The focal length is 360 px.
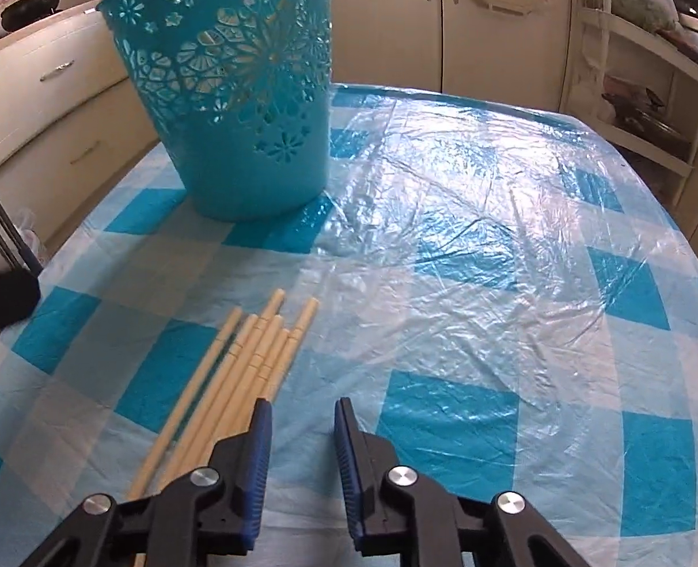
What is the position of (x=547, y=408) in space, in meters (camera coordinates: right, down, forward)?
(0.085, 0.049, 0.125)

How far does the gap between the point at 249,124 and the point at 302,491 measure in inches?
6.63

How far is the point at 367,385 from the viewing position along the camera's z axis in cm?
13.6

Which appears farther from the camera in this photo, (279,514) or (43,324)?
(43,324)

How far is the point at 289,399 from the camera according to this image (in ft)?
0.434

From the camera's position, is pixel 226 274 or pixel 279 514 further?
pixel 226 274

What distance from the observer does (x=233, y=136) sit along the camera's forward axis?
16.7 cm

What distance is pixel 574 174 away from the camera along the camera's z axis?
0.253 meters

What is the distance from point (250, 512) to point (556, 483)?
11.4 cm

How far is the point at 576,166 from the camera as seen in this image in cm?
26.3

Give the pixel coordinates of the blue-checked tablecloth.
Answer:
[506,296]

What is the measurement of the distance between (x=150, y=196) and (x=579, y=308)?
304mm

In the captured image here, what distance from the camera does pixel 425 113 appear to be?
32.6 cm

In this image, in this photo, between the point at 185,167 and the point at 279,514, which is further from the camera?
the point at 185,167

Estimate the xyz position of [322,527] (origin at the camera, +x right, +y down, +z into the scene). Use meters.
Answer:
(-0.007, 0.081, 0.098)

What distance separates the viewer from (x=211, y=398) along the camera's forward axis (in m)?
0.128

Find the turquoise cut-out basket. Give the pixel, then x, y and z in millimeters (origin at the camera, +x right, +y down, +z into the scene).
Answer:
(241, 94), at (-49, -94, 150)

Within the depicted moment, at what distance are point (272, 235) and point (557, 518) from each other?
0.200m

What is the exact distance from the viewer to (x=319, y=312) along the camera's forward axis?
0.162 metres
